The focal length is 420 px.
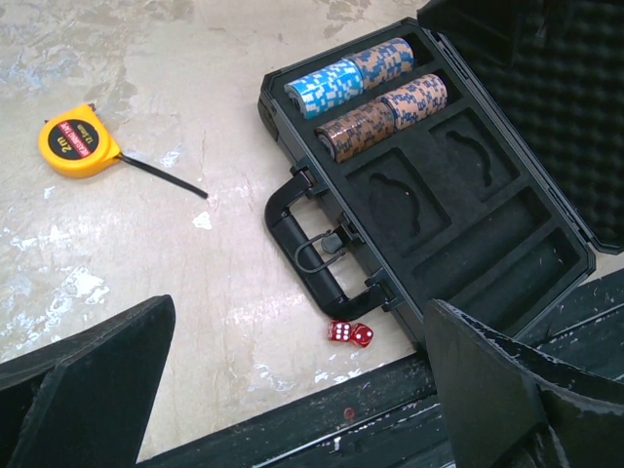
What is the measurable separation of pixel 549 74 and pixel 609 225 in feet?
0.559

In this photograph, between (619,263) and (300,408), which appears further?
(619,263)

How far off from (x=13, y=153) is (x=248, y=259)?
0.743 feet

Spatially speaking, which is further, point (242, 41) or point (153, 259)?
point (242, 41)

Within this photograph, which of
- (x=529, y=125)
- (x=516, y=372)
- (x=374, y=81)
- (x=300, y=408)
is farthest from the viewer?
(x=529, y=125)

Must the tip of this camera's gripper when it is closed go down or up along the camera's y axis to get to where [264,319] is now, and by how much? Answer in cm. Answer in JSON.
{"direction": "down", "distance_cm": 5.2}

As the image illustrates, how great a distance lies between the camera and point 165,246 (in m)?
0.380

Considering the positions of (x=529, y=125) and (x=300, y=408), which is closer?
(x=300, y=408)

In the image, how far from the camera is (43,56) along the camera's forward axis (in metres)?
0.405

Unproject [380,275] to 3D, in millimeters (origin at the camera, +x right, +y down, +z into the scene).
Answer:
(60, 36, 367)

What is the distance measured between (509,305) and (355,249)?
0.163 m

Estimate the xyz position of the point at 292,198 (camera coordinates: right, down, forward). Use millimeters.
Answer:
(-18, -32, 386)

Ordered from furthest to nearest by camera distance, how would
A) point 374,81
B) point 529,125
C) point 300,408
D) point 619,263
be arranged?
1. point 619,263
2. point 529,125
3. point 374,81
4. point 300,408

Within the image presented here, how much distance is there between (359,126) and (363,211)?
0.077m

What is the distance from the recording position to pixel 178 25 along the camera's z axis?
0.450 metres

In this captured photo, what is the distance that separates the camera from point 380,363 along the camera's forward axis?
0.395 metres

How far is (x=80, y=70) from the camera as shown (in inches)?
16.10

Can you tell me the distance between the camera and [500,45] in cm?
28.4

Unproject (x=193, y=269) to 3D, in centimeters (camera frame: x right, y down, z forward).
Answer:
(-10.6, 3.2, 38.0)

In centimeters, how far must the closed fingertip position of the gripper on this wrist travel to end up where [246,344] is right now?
24.1

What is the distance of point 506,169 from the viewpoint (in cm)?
44.2

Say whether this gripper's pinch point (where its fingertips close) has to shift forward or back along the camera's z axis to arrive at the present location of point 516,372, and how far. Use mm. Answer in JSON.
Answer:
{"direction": "back", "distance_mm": 68}

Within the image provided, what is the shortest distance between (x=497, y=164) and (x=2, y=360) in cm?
48.5

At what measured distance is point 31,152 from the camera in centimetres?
37.6

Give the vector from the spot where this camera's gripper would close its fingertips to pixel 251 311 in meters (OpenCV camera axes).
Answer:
(-0.050, 0.045, 0.233)

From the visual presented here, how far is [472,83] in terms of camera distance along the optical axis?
45.1 cm

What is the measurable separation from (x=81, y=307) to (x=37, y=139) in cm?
15.9
